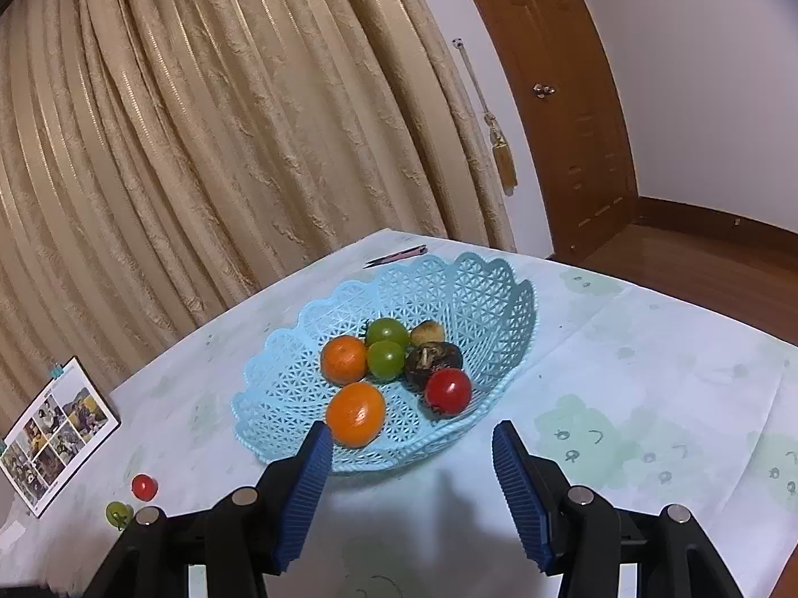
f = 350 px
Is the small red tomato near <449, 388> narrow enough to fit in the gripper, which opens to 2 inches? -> yes
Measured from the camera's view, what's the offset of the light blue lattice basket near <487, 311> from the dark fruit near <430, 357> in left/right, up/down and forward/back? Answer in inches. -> right by 1.7 inches; up by 1.3 inches; forward by 1.0 inches
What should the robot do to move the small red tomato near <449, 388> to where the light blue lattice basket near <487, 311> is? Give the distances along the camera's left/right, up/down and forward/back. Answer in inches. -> right by 1.4 inches; up by 2.0 inches; forward by 2.0 inches
